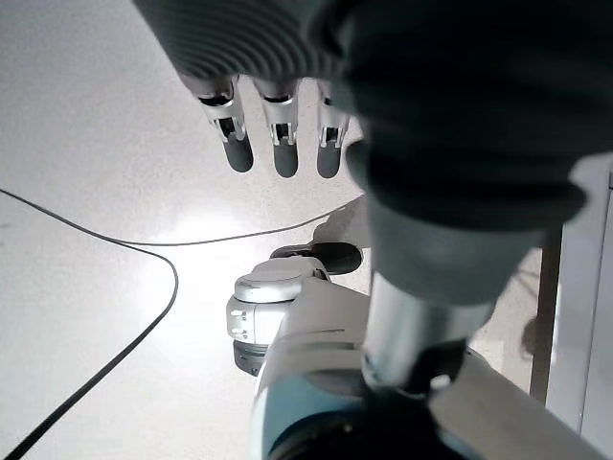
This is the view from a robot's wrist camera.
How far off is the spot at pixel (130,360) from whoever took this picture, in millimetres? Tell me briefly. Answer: The spot at pixel (130,360) appears at a camera distance of 661 mm.
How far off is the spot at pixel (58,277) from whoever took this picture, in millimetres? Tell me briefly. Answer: The spot at pixel (58,277) appears at a camera distance of 657 mm.
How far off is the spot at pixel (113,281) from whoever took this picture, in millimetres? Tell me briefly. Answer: The spot at pixel (113,281) appears at a camera distance of 643 mm.
